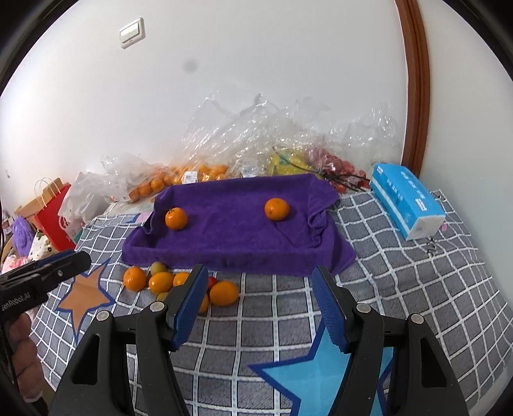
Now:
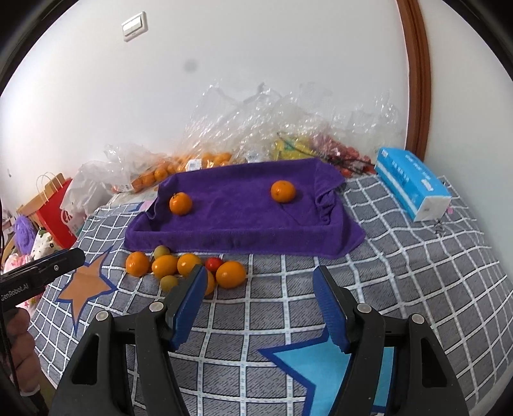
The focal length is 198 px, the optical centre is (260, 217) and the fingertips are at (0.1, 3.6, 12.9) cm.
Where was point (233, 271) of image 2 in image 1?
[226, 290]
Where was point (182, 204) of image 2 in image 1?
[178, 220]
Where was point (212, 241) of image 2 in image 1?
[207, 260]
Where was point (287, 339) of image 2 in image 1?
[276, 356]
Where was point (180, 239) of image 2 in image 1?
[175, 257]
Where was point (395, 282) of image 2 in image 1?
[381, 304]
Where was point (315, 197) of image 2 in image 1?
[308, 216]
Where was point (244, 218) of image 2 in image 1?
[239, 236]
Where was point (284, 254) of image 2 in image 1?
[276, 274]
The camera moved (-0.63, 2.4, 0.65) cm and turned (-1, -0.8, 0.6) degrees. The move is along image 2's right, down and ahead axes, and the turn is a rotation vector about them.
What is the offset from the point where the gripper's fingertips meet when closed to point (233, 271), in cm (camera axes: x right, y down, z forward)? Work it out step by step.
Same point in image 1: (226, 290)
Lens distortion: too large to triangulate
Depth ≈ 22.4 cm
Right of the camera ≈ -3.1 cm
Down from the camera ≈ 6.3 cm
From the fingertips = (right, down, depth) - fingertips = (-3.1, 6.3, 22.4) - (0.1, 3.6, 12.9) = (-3.2, 2.7, 9.5) cm
Would closing now pinch that exact spot? no
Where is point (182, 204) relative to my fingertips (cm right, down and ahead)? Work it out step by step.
Same point in image 1: (178, 220)
Lens distortion: too large to triangulate
Depth ≈ 33.9 cm
Right of the camera ≈ -14.0 cm
Down from the camera ≈ -2.5 cm
From the fingertips = (right, down, depth) - fingertips = (-14.0, -2.5, 33.9) - (0.1, 3.6, 12.9) = (-14.1, -6.1, 21.0) cm
Would closing now pinch that exact spot? no
